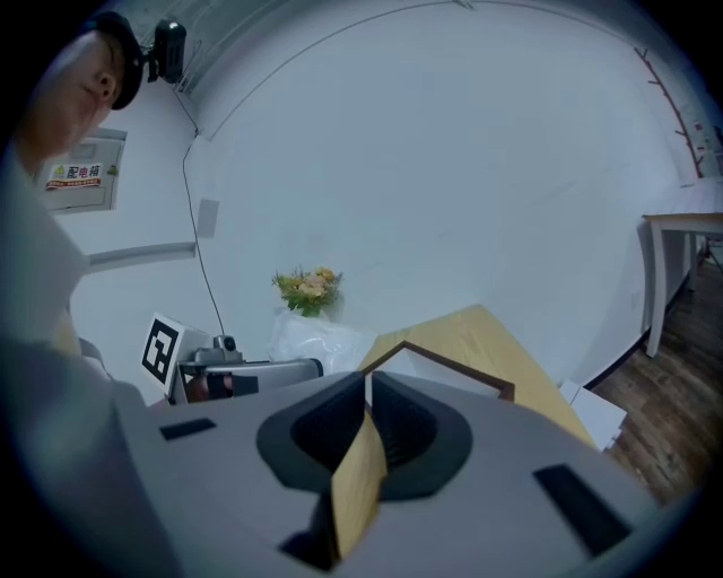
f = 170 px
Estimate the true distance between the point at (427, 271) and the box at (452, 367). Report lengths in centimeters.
I get 32.9 cm.
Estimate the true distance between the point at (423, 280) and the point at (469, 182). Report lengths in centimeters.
I get 31.8 cm.
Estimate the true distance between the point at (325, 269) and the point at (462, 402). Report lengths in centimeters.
I get 52.3 cm.
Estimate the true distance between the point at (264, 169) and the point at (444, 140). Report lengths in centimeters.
I get 65.7 cm.
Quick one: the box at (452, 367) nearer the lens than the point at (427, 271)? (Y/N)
Y
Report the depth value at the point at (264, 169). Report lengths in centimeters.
55.0 cm from the camera.
